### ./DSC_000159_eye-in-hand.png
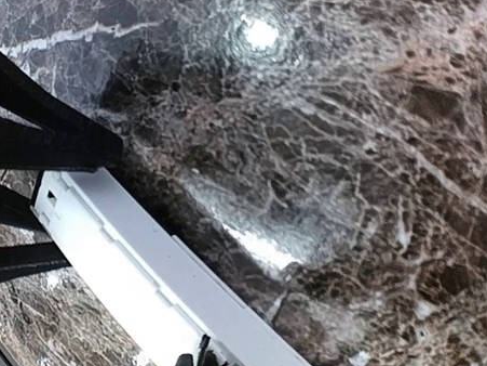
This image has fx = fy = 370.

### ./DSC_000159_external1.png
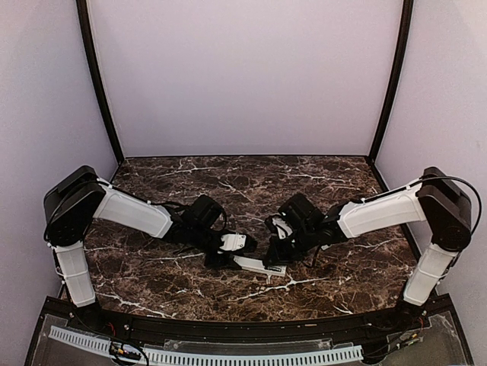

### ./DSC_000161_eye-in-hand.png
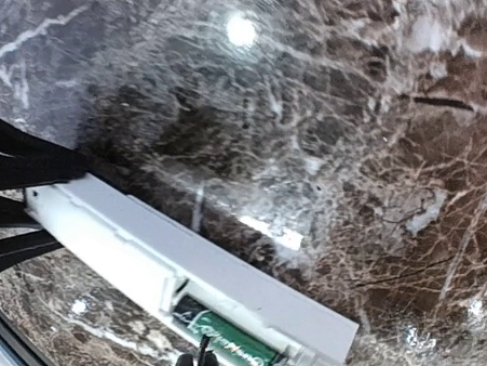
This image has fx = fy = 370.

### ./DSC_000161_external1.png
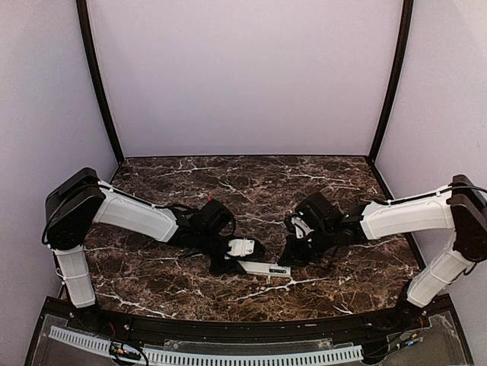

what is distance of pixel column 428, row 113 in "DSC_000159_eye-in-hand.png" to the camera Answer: Its depth is about 3.2 inches.
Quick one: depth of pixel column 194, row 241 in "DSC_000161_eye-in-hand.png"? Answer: That's 5.1 inches.
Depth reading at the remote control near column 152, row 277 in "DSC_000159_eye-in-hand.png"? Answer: I'd say 4.0 inches.
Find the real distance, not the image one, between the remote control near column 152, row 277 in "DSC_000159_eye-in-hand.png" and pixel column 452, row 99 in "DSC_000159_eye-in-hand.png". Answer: About 3.7 inches, straight-line.
